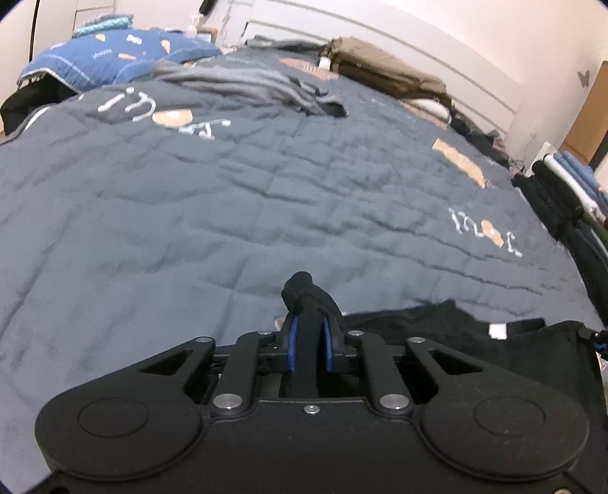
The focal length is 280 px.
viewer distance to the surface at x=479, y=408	0.051 m
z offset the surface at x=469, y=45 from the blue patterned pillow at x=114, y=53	0.709 m
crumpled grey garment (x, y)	x=258, y=86
